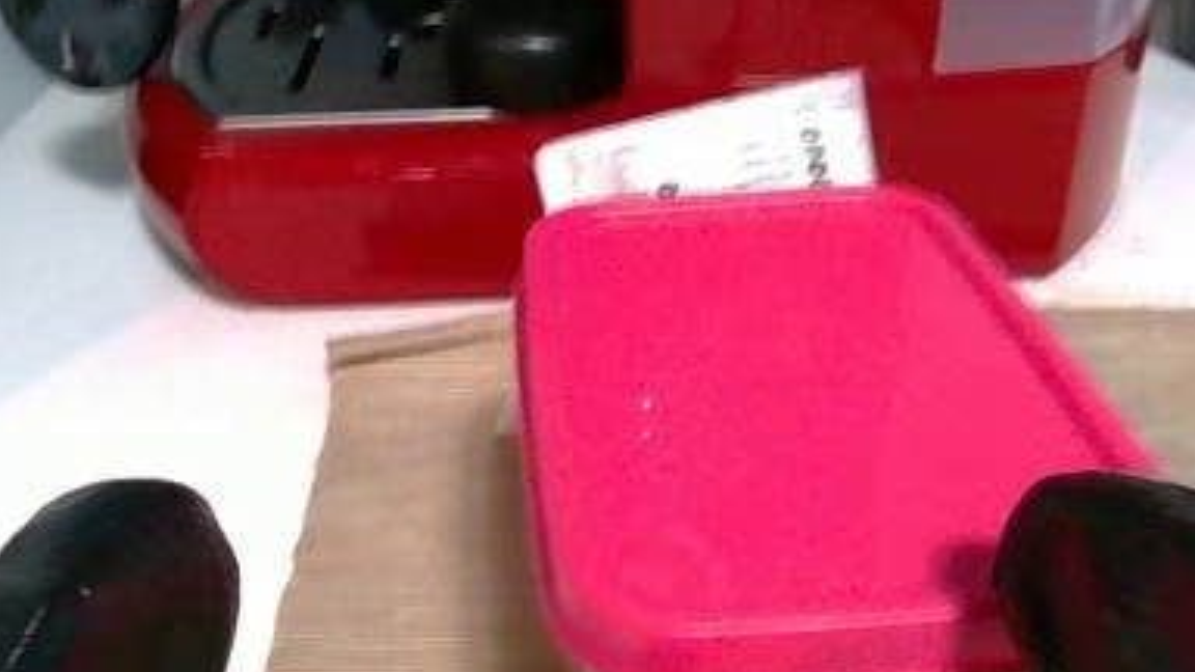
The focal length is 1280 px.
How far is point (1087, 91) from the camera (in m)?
0.272
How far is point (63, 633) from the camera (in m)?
0.072
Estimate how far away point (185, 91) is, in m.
0.318
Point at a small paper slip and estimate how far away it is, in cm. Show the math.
Position in the image: (795, 135)
Edges: (537, 154), (866, 128)
Apparent span = sqrt((866 - 537)^2 + (154 - 128)^2) = 330 px
Actual span: about 7.0 cm
Distance from the camera = focal length * actual span / apparent span = 1280 * 7.0 / 330 = 27.2 cm
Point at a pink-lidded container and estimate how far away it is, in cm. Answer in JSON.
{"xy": [795, 399], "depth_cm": 14.4}
